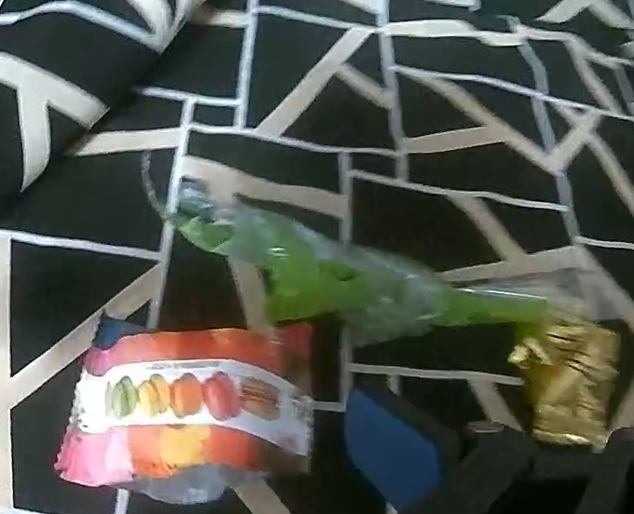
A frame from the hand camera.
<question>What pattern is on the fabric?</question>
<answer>The black fabric has a pattern of crossing white and beige lines.</answer>
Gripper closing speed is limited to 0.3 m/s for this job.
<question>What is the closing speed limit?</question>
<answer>The gripper closing speed limit is 0.3 m/s.</answer>
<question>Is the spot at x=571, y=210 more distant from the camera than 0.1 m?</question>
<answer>yes</answer>
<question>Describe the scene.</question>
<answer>Several wrappers lie on a patterned fabric surface. One is colorful with a printed picture, one is clear and green plastic, and one is shiny gold. Part of a dark gripper with a blue pad shows at the bottom.</answer>
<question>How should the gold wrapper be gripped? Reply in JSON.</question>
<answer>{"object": "gold wrapper", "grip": "gentle pinch", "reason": "it looks thin and crumpled"}</answer>
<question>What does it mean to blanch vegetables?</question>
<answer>Boil briefly, then cool in ice water.</answer>
